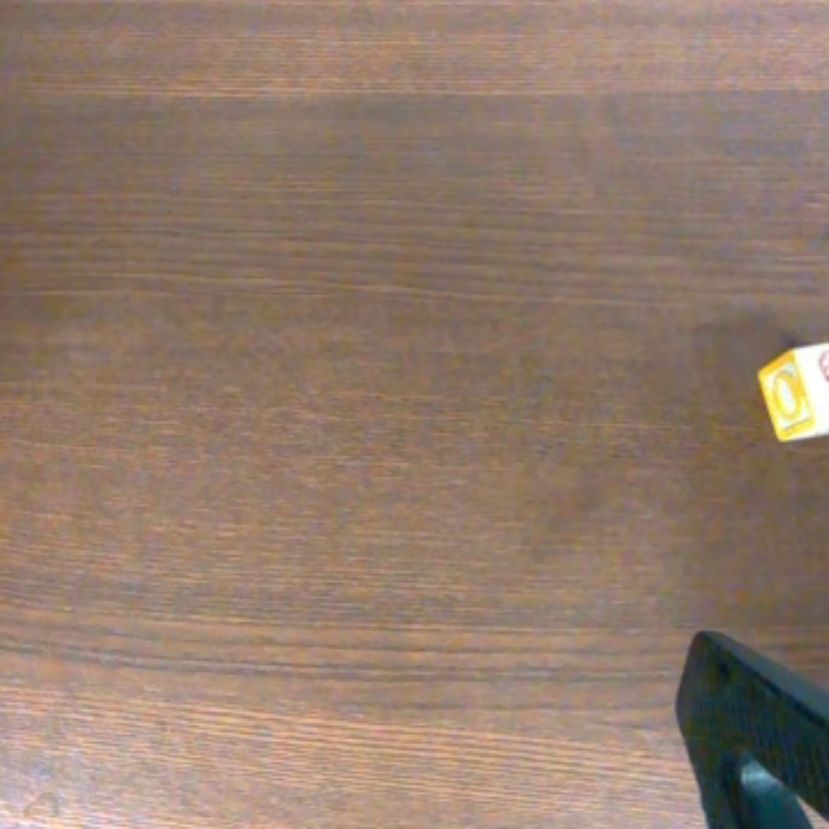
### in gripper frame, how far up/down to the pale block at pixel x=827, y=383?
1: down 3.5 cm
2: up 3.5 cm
1

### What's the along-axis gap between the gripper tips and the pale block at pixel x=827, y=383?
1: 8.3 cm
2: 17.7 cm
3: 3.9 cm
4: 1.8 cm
2

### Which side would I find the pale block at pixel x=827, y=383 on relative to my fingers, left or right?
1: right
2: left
1

